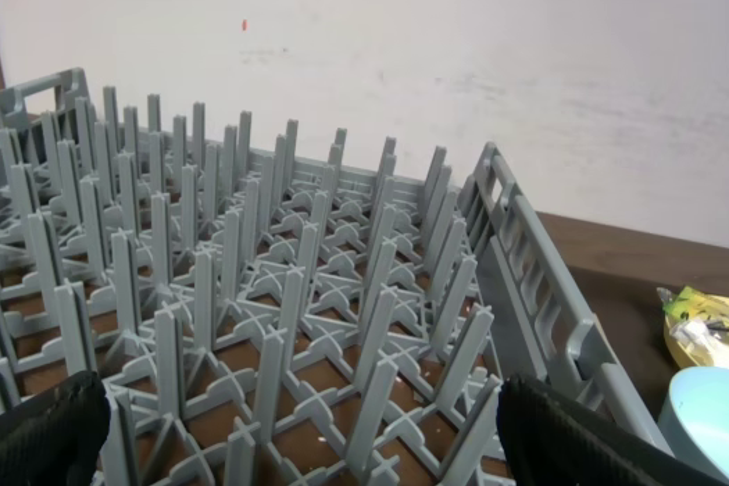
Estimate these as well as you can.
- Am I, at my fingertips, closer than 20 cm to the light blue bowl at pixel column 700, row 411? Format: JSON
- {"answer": false}
